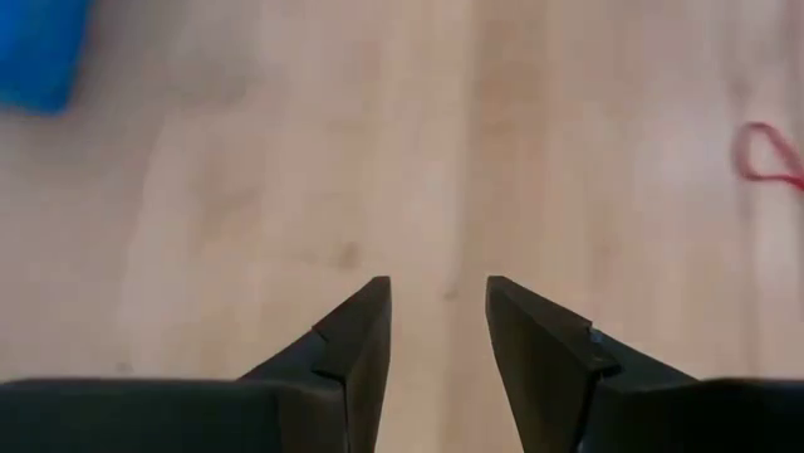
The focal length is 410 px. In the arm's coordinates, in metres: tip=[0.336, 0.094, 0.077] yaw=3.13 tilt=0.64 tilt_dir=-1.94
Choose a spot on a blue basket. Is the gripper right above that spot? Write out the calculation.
Blue basket: at (43, 24)
Going straight down, the gripper lands at: (384, 314)
Error right in the image ≈ -0.126 m
Error up in the image ≈ 0.092 m
Image right, in the arm's axes = (cos(yaw), sin(yaw)) = (cos(3.13), sin(3.13)) = (-1.000, 0.012)
Image up, in the arm's axes = (-sin(yaw), cos(yaw)) = (-0.012, -1.000)
Move = error right * image right + error up * image up = -0.126 * (-1.000, 0.012) + 0.092 * (-0.012, -1.000) = (0.125, -0.094) m
New position = tip + move = (0.336, 0.094) + (0.125, -0.094) = (0.461, 0.000) m
Distance to move = sqrt(0.125^2 + (-0.094)^2) = 0.156 m
Lined up (within 0.02 m)? 0.156 >= 0.02, so no
